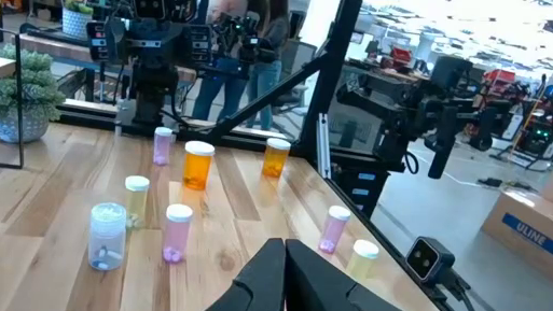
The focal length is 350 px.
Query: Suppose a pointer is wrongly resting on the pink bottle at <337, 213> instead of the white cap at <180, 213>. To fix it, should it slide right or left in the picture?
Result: Left.
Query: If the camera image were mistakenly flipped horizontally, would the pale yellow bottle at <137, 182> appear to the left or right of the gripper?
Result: Right.
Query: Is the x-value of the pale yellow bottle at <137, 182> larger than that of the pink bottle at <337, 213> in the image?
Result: No.
